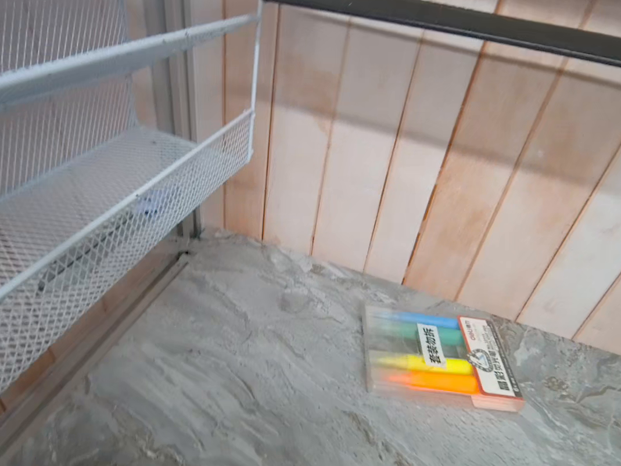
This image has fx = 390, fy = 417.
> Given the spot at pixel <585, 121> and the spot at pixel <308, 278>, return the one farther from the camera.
Probably the spot at pixel <308, 278>.
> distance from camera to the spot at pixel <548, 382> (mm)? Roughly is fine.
Around 365 mm.
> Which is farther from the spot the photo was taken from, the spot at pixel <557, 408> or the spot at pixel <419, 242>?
The more distant is the spot at pixel <419, 242>.
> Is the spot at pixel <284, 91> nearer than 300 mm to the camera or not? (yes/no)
no
